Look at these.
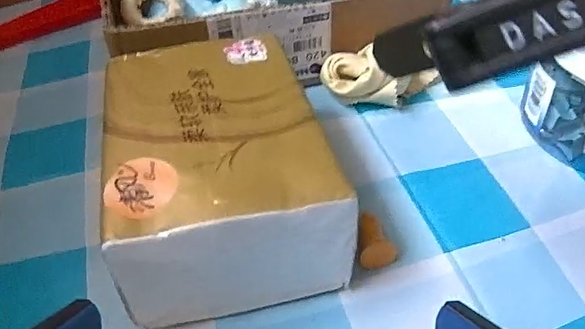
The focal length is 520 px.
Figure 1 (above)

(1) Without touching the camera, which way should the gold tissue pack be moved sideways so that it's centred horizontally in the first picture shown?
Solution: Right.
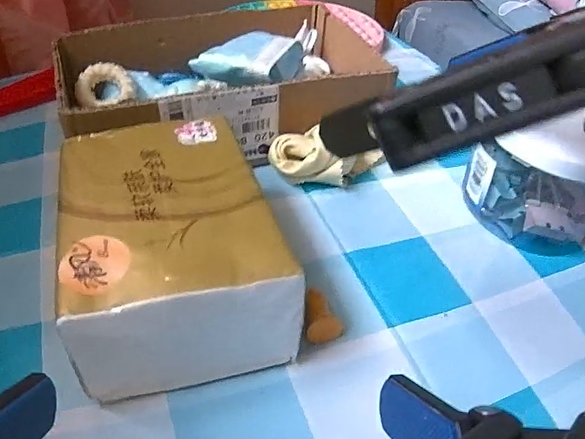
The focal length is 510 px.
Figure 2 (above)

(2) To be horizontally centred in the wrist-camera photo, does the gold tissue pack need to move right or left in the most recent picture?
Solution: Right.
